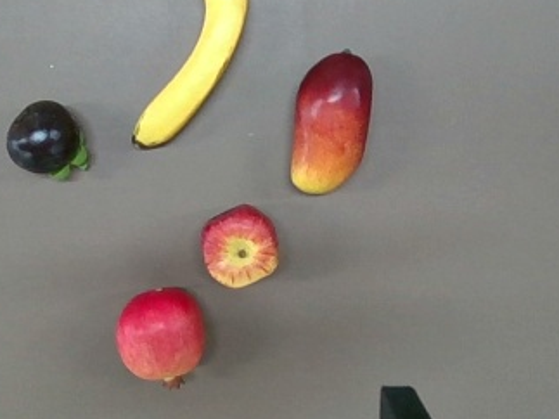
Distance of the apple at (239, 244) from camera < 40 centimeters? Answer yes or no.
no
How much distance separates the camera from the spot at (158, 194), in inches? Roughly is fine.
Depth: 24 inches.
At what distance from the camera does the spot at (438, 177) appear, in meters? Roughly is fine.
The spot at (438, 177) sits about 0.62 meters away.
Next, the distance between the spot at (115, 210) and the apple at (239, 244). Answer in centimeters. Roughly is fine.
Around 13 centimeters, point to point.
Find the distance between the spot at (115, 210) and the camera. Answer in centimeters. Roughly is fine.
It's roughly 60 centimeters from the lens.
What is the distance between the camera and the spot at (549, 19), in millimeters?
The camera is 595 millimeters from the spot at (549, 19).
